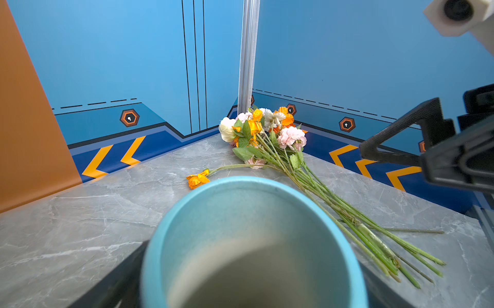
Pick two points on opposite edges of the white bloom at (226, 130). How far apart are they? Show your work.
Actual size ≈ 7.1 cm
Edges: (226, 141), (227, 117)
Size in the image = √((227 - 226)² + (141 - 117)²) = 24 px
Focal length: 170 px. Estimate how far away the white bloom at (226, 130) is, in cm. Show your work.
Depth = focal length · actual size / size in the image = 170 · 7.1 / 24 = 50.3 cm
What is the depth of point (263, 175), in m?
0.469
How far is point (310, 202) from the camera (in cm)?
7.8
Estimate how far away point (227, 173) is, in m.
0.468
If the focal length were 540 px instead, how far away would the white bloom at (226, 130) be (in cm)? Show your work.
Depth = focal length · actual size / size in the image = 540 · 7.1 / 24 = 159.8 cm
